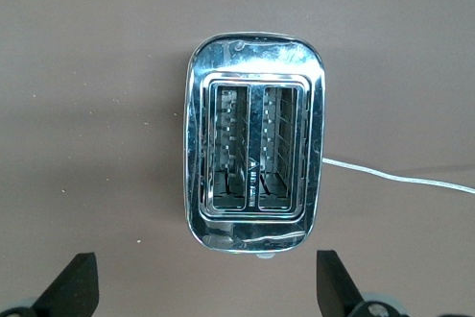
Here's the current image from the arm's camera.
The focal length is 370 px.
- Let me know the depth of the toaster. (Unit: metres)
- 0.423 m.
- What is the true length of the toaster, not its size in pixels in metres?
- 0.248 m.
- the toaster broader than 0.1 m
(yes/no)
- Yes.
